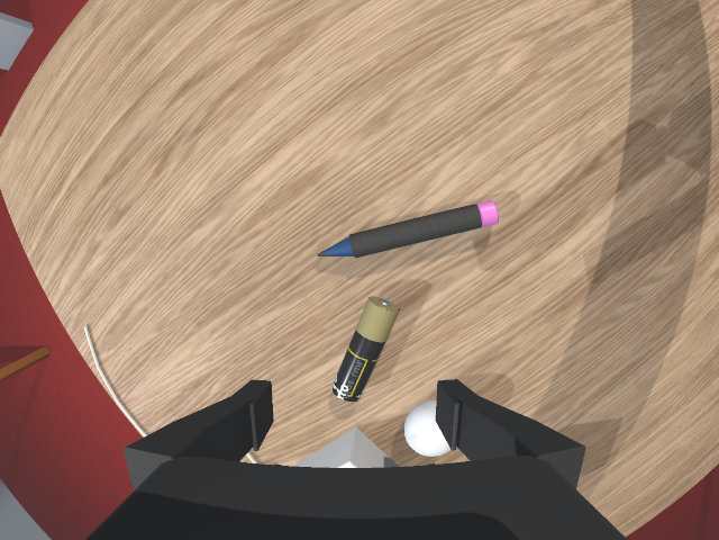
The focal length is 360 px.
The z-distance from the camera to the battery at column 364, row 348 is 22 cm.
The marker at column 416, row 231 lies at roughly 21 cm from the camera.
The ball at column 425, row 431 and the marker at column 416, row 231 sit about 13 cm from each other.
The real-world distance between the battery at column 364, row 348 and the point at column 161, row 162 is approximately 20 cm.
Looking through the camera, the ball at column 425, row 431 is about 21 cm away.
